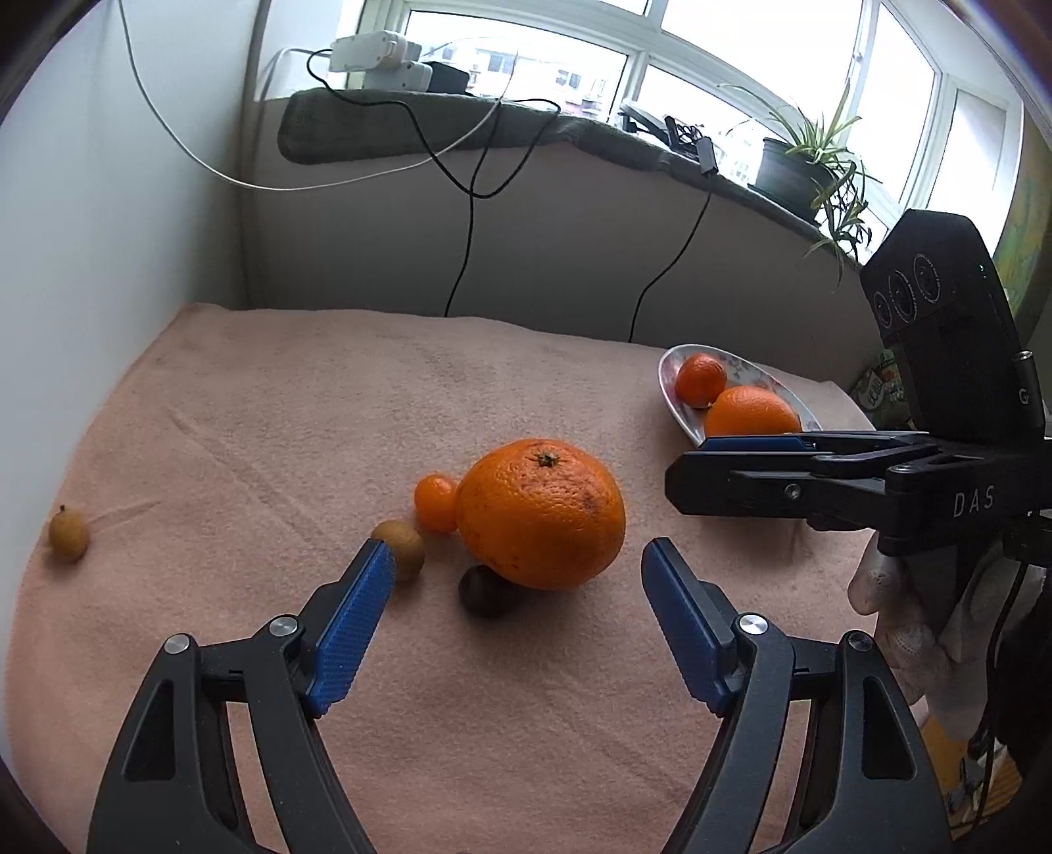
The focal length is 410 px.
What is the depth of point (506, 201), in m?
0.38
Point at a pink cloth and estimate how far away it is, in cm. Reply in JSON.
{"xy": [277, 421], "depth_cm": 21.2}
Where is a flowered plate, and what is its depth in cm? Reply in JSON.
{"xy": [674, 385], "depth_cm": 29.2}
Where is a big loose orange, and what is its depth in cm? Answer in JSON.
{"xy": [541, 513], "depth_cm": 14.6}
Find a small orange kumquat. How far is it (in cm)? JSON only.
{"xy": [436, 503], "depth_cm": 18.5}
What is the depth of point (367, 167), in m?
0.33
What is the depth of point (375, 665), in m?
0.14
